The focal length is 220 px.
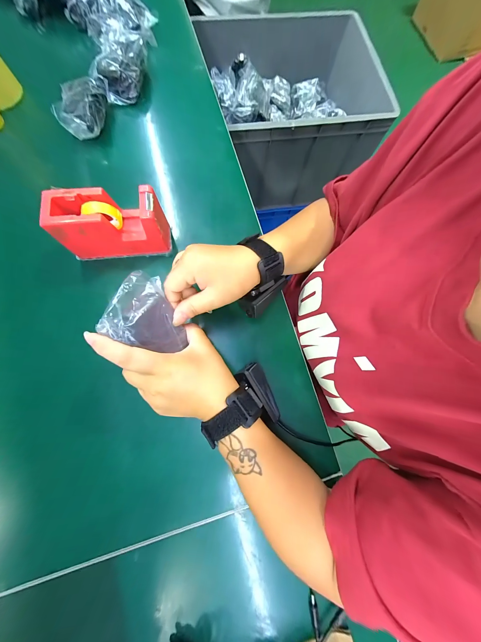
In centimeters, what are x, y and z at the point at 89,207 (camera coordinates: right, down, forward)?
(-17.4, -13.0, 25.3)

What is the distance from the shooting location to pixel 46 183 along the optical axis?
44.9 centimetres

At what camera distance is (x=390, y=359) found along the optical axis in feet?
0.61

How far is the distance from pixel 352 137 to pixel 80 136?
627 millimetres

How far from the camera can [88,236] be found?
0.893 ft

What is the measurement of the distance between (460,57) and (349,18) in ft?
5.84

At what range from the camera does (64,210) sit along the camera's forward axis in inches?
10.53

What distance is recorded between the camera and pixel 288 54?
729 mm

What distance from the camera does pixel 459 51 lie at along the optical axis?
4.980 ft

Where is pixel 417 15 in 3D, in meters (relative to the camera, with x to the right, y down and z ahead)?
(1.149, -1.982, 1.423)

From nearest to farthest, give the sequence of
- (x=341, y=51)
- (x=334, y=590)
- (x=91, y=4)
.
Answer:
(x=334, y=590)
(x=91, y=4)
(x=341, y=51)

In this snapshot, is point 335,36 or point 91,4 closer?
point 91,4

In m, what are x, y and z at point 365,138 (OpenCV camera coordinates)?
(0.336, -0.489, 0.589)

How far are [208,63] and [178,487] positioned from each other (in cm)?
113.4

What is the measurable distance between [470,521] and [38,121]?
2.550 ft

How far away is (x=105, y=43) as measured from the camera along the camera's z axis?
36.6 centimetres

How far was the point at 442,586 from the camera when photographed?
0.13 metres

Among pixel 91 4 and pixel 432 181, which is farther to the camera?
pixel 91 4

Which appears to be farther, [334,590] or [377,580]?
[334,590]

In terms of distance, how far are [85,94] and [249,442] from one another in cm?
54.2

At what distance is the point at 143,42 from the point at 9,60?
337mm

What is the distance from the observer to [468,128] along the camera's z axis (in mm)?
143

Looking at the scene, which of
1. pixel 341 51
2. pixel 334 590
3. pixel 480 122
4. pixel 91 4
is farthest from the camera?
pixel 341 51
